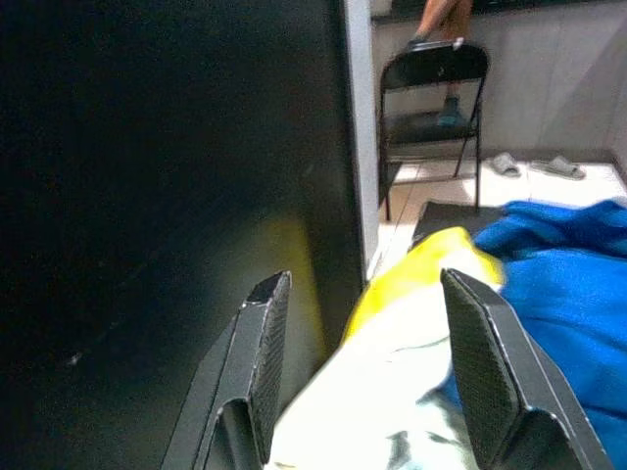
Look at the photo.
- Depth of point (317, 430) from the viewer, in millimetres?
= 199
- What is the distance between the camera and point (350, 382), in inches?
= 8.5
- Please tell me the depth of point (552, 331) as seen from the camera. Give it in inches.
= 7.3
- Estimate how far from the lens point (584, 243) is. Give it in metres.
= 0.214
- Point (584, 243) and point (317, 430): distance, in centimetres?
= 17.2
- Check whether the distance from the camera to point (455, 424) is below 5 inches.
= No.
